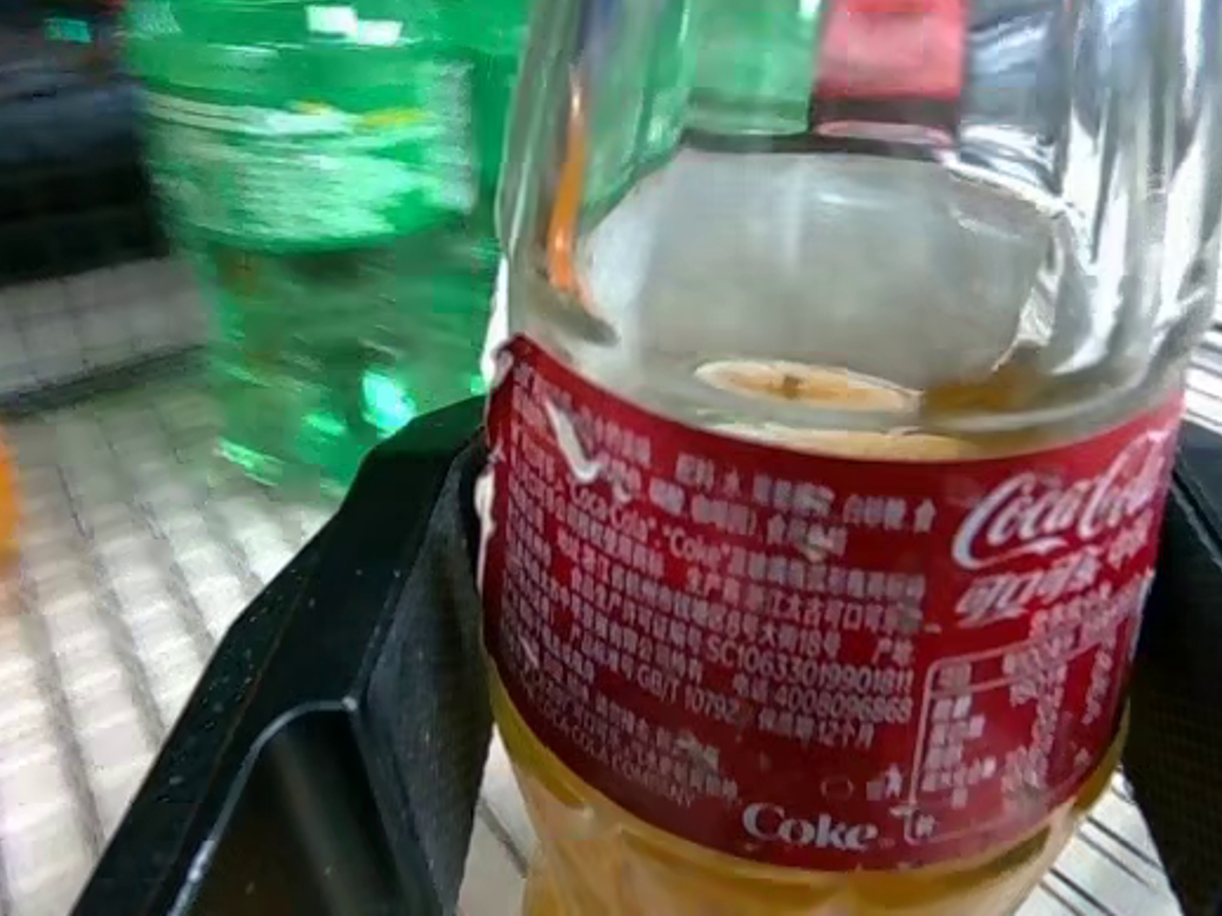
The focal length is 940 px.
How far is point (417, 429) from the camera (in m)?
0.080
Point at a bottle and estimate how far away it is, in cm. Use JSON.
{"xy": [773, 717], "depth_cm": 5.8}
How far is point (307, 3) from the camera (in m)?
0.167
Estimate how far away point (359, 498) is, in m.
0.072
